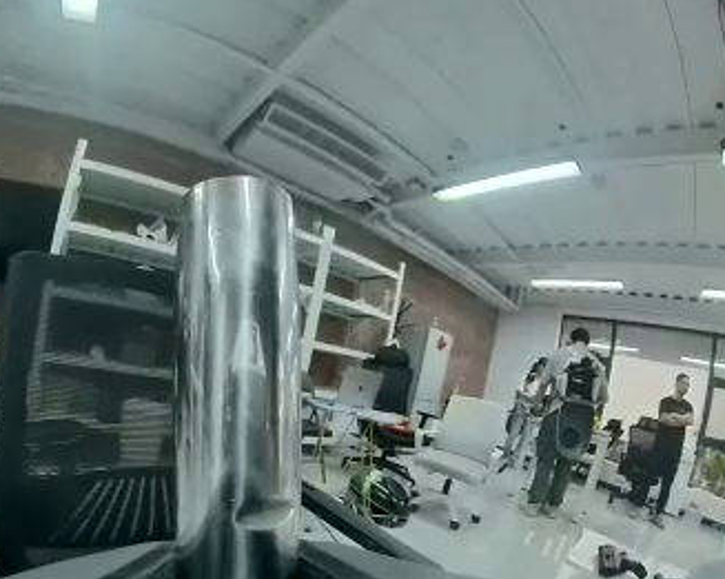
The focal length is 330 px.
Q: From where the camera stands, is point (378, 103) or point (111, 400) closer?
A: I'd say point (111, 400).
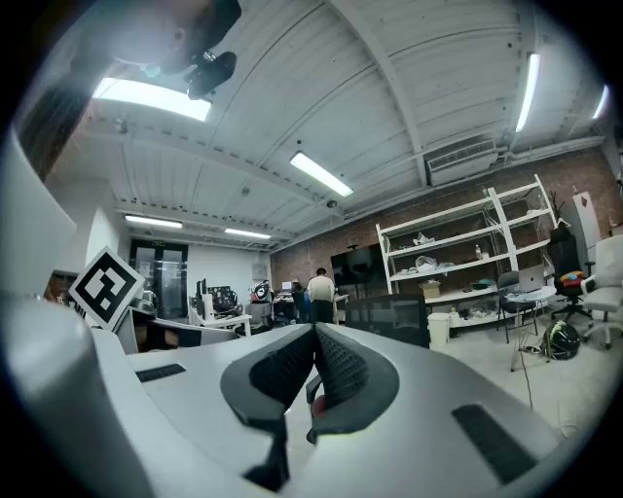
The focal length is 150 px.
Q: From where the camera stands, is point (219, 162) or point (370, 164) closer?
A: I'd say point (219, 162).
